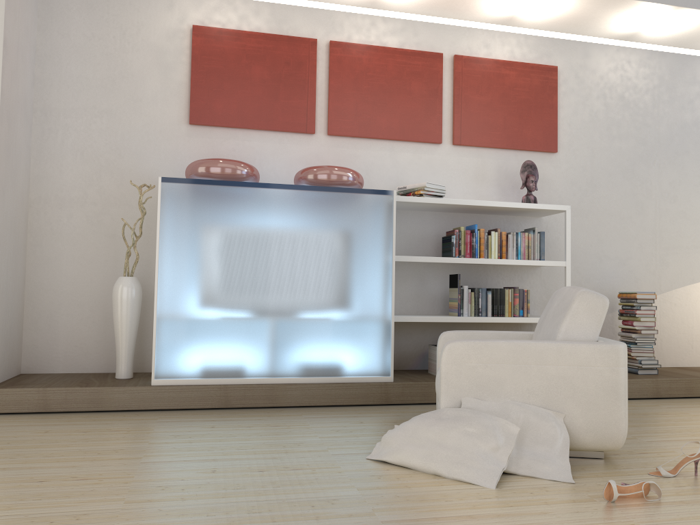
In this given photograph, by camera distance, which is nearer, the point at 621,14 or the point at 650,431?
the point at 650,431

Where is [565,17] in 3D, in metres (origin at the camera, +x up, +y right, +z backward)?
(2.14, 1.88, -5.29)

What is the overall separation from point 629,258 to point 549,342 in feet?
10.4

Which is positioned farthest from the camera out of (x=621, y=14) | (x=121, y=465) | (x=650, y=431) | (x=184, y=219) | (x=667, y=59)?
(x=667, y=59)

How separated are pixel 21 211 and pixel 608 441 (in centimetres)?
406

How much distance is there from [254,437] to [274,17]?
11.2 feet

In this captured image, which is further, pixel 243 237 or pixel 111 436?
pixel 243 237

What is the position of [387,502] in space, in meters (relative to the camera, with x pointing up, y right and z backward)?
(-0.92, 0.15, -2.32)

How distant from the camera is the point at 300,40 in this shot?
500cm

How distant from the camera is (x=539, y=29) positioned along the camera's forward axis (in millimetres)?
5523

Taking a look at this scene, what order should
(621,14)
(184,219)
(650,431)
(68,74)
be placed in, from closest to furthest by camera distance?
(650,431) → (184,219) → (68,74) → (621,14)

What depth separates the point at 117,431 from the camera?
11.2 feet

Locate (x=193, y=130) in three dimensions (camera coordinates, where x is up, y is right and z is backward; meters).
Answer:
(1.04, -1.24, -4.81)

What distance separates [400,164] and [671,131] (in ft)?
9.06

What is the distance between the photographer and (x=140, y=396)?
3.96m

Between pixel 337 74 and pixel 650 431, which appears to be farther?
pixel 337 74

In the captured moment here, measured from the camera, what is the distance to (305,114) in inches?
196

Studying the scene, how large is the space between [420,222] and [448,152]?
676 millimetres

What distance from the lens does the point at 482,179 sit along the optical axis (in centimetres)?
535

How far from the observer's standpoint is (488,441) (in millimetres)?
2696

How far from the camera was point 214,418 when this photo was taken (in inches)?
150

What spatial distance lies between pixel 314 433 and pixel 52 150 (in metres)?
2.96

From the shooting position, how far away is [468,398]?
2.98 metres
